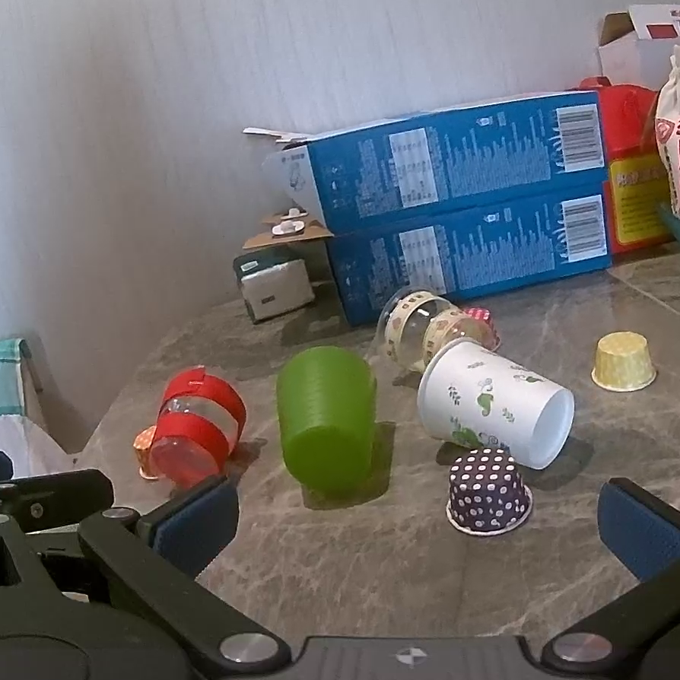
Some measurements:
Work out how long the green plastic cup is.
0.101 m
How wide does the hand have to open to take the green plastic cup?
0.062 m
